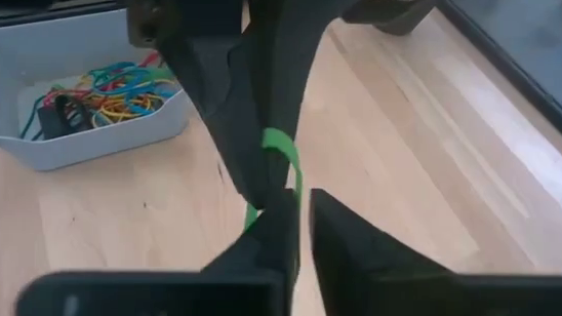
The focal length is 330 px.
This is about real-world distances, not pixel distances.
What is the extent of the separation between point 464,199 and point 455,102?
0.537 feet

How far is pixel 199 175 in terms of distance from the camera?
0.374 meters

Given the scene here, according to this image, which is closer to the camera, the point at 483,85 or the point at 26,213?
the point at 26,213

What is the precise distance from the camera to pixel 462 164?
1.482 ft

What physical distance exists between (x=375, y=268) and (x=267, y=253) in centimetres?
2.0

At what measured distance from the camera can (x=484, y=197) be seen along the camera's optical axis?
431 mm

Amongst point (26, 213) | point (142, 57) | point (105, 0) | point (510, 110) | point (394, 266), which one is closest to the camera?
point (394, 266)

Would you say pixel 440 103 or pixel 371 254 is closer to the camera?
pixel 371 254

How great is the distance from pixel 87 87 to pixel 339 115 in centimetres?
31.8

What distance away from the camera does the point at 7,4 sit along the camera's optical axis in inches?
4.28

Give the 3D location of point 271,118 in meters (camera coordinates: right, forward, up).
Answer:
(-0.003, 0.111, 0.013)

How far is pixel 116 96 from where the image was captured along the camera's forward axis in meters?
0.364

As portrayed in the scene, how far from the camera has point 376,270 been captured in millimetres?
62

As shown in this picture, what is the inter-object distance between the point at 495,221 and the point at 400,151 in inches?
5.42

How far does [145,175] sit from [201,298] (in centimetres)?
35.5

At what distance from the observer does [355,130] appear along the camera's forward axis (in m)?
0.447

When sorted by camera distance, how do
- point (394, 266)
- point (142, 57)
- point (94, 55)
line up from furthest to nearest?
point (142, 57) → point (94, 55) → point (394, 266)

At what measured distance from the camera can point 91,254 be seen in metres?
0.312

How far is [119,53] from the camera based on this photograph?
16.06 inches

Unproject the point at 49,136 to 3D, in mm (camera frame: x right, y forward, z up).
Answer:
(-239, 333, 22)

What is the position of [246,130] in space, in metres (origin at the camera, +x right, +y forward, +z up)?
(-0.011, 0.108, 0.009)

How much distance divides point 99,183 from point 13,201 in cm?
8.2

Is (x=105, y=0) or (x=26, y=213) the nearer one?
(x=26, y=213)
